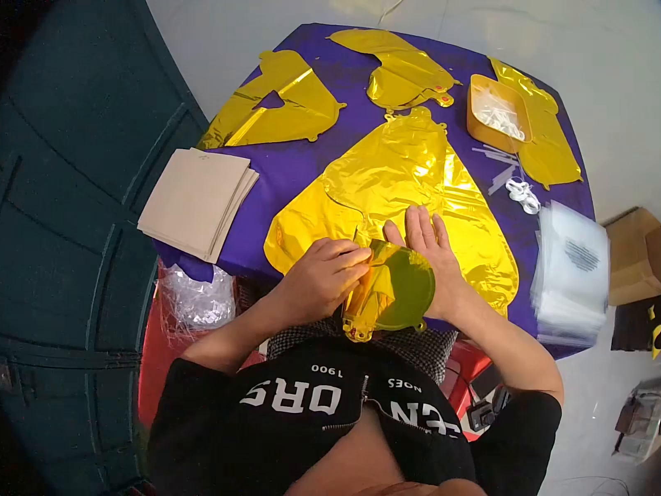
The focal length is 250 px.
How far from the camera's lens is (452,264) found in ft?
1.05

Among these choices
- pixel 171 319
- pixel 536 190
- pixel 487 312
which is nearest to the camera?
pixel 487 312

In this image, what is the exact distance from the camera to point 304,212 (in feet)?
1.28

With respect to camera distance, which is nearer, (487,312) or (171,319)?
(487,312)

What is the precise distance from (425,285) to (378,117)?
1.088 feet

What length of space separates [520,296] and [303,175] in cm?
41.3

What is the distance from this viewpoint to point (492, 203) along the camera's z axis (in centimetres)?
37.0

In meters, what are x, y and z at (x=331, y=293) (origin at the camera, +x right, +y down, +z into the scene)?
(0.001, 0.053, 0.295)

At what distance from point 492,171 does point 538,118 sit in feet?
0.95

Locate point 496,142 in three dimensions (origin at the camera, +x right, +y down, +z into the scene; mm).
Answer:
(313, -205, 378)

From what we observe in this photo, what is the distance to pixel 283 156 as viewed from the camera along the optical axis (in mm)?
428

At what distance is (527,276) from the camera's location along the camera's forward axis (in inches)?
12.84

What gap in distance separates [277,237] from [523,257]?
0.40 meters

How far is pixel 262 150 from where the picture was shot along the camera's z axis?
436 millimetres

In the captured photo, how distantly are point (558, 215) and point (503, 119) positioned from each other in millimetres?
230

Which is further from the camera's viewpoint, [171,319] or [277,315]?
[171,319]

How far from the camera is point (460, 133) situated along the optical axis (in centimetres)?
41.7

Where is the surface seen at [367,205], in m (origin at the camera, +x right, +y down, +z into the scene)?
(0.057, -0.065, 0.384)

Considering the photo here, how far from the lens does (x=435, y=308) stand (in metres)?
0.29

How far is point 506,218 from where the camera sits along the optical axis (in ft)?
1.18

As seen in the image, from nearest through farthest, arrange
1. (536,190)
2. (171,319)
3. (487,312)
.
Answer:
(487,312), (536,190), (171,319)

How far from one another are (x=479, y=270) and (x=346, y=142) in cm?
31.3
